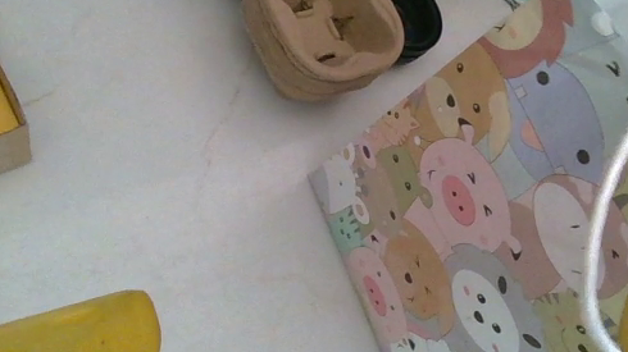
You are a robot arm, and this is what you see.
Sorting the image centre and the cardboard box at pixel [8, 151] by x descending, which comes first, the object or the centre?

the centre

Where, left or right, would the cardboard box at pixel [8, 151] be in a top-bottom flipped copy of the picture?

left

